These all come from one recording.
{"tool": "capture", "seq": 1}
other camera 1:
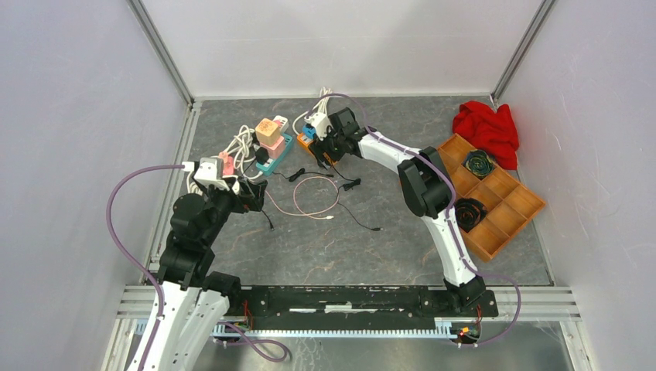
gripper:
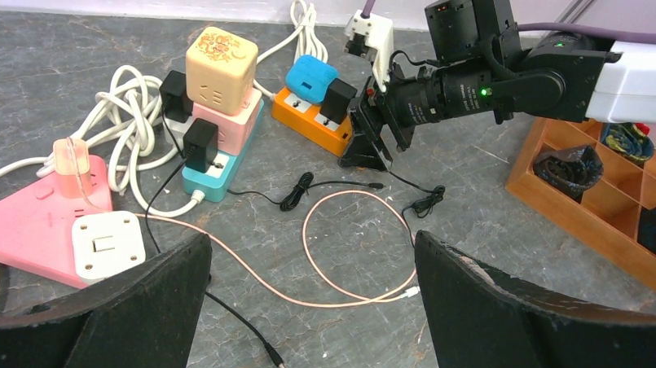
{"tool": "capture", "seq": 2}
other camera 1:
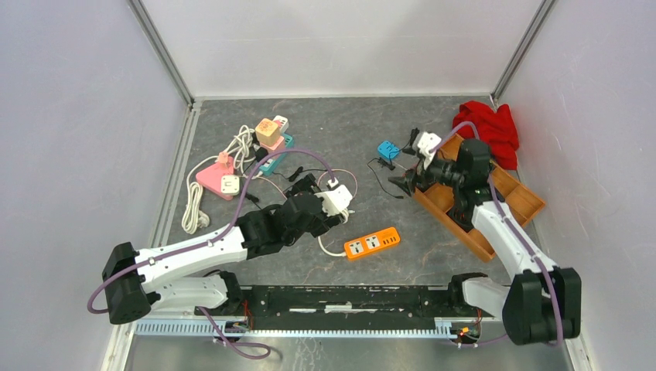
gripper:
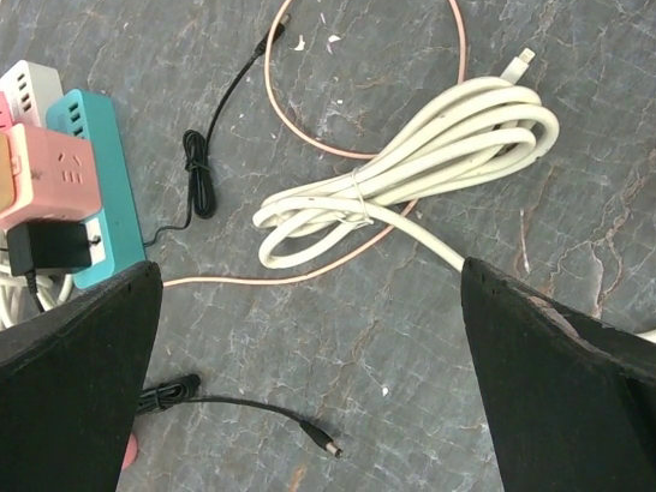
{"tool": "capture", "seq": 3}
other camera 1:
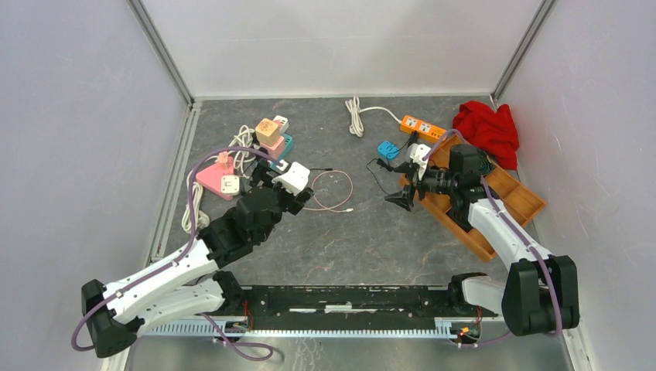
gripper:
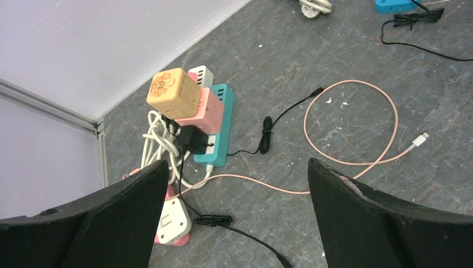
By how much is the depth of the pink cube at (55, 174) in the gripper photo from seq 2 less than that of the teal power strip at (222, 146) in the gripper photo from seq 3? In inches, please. 2.7
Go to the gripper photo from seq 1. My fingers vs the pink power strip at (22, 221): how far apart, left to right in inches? 10.5 to the left
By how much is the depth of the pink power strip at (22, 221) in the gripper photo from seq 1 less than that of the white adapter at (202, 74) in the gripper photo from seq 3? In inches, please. 7.5
